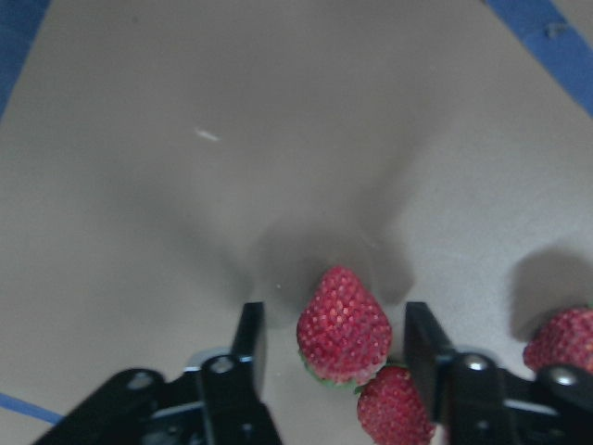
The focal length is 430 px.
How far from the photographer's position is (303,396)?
18.7cm

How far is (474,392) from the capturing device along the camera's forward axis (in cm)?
9.6

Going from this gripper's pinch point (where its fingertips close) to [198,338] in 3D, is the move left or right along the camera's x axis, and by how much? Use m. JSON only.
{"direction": "left", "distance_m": 0.052}

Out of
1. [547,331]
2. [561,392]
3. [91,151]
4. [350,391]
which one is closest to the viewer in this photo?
[561,392]

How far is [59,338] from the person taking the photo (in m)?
0.166

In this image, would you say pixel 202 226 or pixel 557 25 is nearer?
pixel 557 25

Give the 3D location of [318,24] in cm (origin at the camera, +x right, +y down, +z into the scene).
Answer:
(0.3, -4.6, 10.2)

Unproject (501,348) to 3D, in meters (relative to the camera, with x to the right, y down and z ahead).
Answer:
(0.077, 0.050, 0.169)

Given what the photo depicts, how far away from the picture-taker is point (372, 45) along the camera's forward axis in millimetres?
105

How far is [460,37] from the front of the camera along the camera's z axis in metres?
0.104

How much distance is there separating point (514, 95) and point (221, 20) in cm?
7.6

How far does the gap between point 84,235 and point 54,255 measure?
0.015 metres

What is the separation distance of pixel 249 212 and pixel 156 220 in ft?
0.096

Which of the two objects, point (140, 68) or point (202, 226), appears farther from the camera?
point (202, 226)

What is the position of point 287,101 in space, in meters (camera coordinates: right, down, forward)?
(-0.004, -0.031, 0.113)

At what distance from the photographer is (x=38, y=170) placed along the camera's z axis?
0.407 feet

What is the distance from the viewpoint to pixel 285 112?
11.4 centimetres

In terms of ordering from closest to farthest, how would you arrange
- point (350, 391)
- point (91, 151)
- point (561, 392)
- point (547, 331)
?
point (561, 392), point (91, 151), point (547, 331), point (350, 391)

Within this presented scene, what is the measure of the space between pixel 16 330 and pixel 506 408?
16.8 cm

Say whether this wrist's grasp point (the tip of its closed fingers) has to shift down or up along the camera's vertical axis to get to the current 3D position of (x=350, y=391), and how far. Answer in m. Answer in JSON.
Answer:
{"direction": "down", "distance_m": 0.034}

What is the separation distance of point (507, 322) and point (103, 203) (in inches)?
5.73

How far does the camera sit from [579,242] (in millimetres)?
139

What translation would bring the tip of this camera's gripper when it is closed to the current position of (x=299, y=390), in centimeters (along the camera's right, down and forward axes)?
(-1.3, 3.4, 2.6)

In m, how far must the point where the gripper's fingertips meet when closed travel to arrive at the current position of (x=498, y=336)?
0.064

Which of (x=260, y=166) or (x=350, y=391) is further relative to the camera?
(x=350, y=391)

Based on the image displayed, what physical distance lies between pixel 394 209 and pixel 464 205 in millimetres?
21

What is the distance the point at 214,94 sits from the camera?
11.2cm
